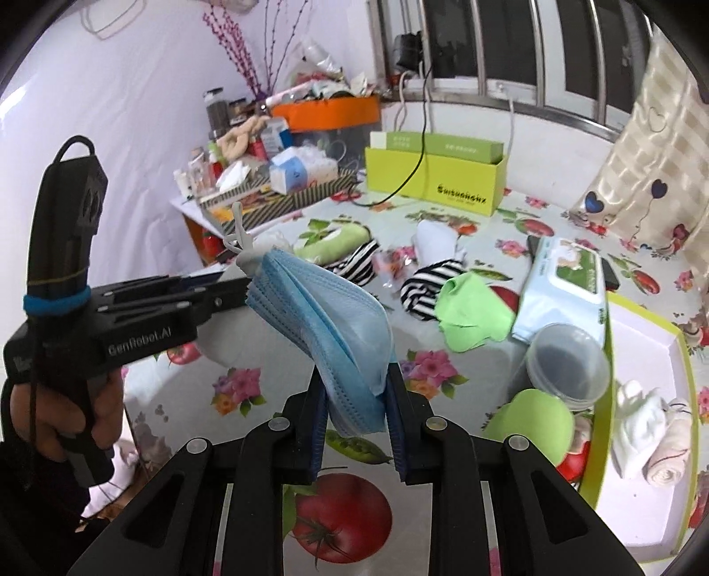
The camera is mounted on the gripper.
[request] whats closer to the camera point <313, 88> or point <320, 283>
Reply in plain English.
[reply] Going with point <320, 283>.
[request] How far does point <487, 427> sit from point <320, 283>? Use inches. Reply in plain English.
[reply] I'd say 5.5 inches.
[request] When you look at this photo, can you tell me which of the two, point <487, 427> or point <411, 437>, is positioned farther away from the camera that took it? Reply in plain English.
[reply] Point <487, 427> is the more distant one.
[request] Please tell me the depth of point <442, 382> as seen from the camera. Use inches. Reply in plain English.
[reply] Roughly 8.3 inches from the viewpoint.
